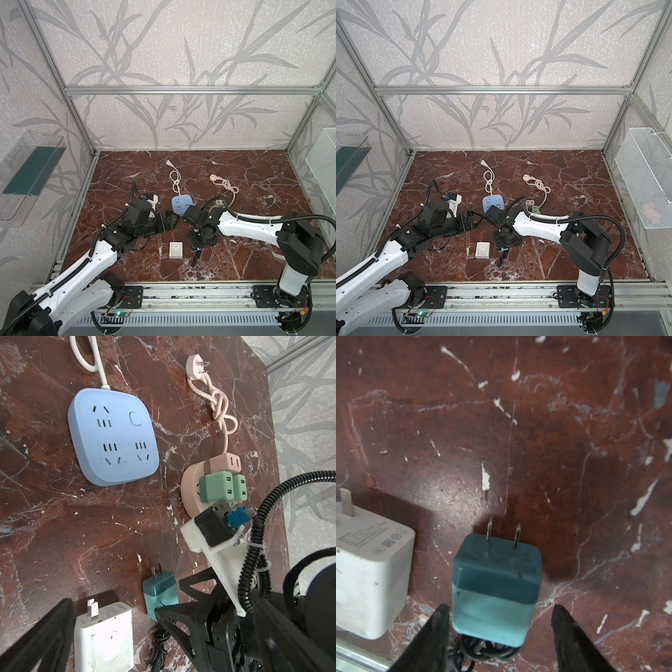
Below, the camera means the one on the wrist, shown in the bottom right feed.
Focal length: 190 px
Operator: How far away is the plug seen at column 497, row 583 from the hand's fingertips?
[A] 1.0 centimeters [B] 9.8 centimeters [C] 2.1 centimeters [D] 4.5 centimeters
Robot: [C] 2.1 centimeters
